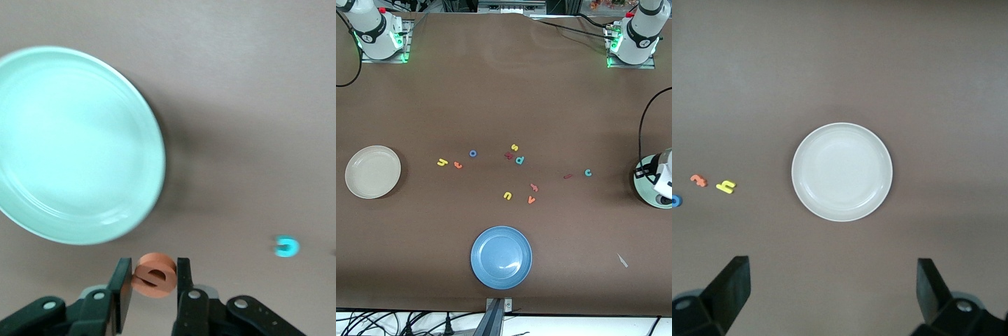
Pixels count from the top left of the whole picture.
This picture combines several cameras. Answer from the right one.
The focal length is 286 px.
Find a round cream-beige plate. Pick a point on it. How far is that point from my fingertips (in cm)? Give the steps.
Where the fingertips would meet: at (835, 264), depth ~ 16.4 cm
Round cream-beige plate: at (842, 171), depth ~ 58.0 cm
Ahead = object depth - fingertip depth = 58.0 - 16.4 = 41.6 cm
Right of the fingertips ~ -1.5 cm
Down from the fingertips ~ -3.7 cm
Straight-line distance = sqrt(ahead**2 + right**2 + down**2) = sqrt(41.6**2 + (-1.5)**2 + (-3.7)**2) = 41.8 cm
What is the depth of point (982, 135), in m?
0.575
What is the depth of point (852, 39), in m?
0.552
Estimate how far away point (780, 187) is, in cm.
59.0
